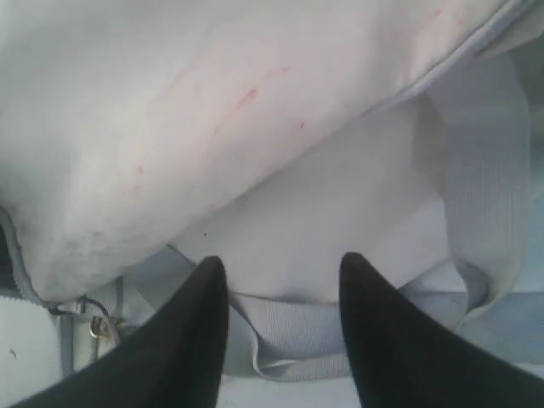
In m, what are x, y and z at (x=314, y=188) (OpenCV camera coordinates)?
(0.028, 0.002, 0.266)

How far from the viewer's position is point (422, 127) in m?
0.239

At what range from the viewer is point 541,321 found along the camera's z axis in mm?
215

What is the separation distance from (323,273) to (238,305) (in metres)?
0.064

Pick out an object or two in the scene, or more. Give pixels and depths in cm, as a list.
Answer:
- grey strap (475, 170): 20.2 cm
- bag (212, 111): 20.1 cm

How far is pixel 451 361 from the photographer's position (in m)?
0.068

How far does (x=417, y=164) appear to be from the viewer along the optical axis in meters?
0.241

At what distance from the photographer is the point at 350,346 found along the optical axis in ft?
0.356

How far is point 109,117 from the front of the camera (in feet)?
0.754

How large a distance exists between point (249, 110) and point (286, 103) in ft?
0.062

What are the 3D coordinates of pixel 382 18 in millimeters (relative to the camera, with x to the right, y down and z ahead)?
(42, -62, 158)

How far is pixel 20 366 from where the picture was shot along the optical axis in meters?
0.384

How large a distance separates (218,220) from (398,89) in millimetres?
147

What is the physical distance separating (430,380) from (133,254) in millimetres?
215

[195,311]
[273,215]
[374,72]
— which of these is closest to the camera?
[195,311]

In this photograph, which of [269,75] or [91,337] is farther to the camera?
[91,337]

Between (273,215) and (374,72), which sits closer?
(374,72)

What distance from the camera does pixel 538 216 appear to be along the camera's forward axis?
212 mm
